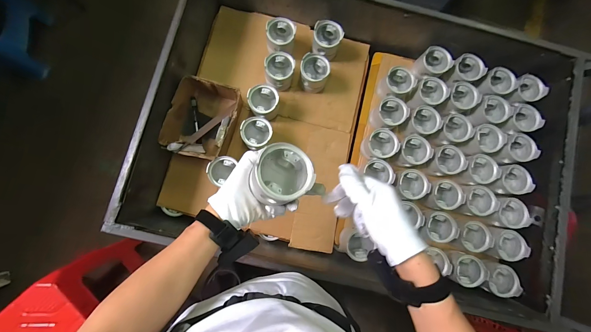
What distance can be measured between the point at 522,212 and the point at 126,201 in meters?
1.03

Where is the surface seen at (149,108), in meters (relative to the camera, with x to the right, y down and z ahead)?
(-0.351, -0.139, 0.595)

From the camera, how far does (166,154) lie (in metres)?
0.70

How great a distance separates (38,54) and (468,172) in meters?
1.92

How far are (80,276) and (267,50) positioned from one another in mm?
937

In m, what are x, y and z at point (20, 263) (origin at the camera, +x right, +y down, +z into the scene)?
(-1.467, 0.518, 1.323)

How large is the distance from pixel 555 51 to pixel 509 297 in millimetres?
690

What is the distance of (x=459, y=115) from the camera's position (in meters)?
0.73

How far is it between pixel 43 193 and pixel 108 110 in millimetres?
576

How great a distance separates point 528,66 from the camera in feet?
2.43

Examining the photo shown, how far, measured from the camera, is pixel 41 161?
134.9cm

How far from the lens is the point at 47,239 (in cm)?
141.5

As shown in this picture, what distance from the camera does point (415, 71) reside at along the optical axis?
775 millimetres

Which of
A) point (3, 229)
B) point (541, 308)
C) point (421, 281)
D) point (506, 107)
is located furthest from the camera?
point (3, 229)

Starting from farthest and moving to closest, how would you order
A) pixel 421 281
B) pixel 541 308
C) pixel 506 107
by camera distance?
pixel 506 107 > pixel 541 308 > pixel 421 281

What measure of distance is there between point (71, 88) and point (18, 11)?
37.6 cm

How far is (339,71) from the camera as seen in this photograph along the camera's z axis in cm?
80.7

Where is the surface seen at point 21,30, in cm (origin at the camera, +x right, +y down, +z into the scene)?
(-126.0, -62.3, 114.2)

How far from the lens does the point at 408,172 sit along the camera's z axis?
0.69 meters

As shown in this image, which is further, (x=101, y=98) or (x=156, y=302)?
(x=101, y=98)

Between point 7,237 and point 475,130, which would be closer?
point 475,130

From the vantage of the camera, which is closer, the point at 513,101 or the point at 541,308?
the point at 541,308

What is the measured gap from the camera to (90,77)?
1.44m
